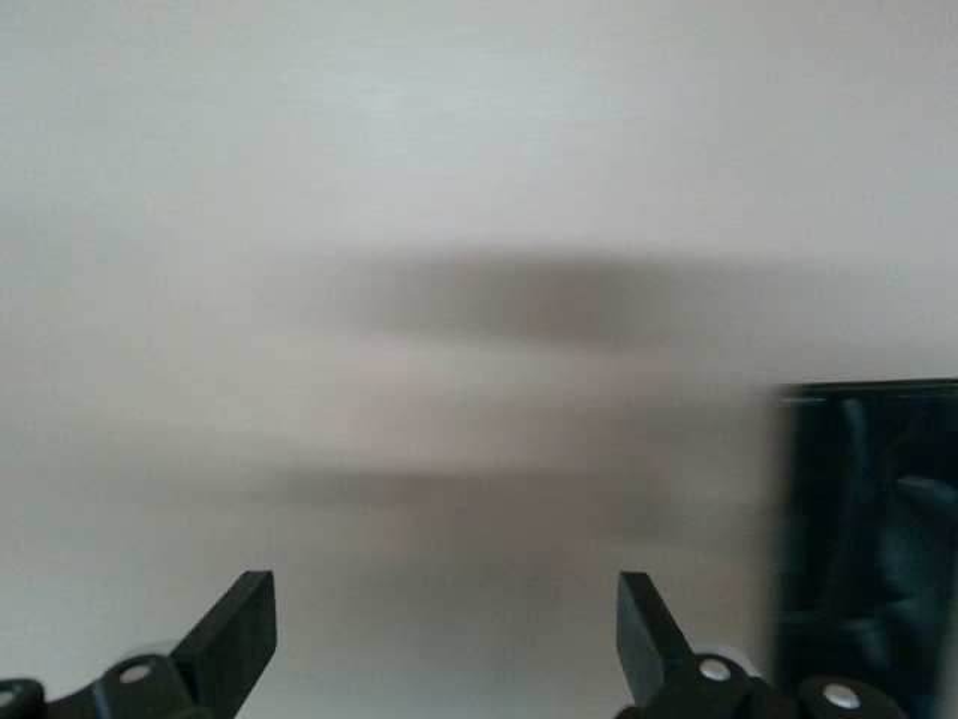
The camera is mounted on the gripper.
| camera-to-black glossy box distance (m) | 0.214 |
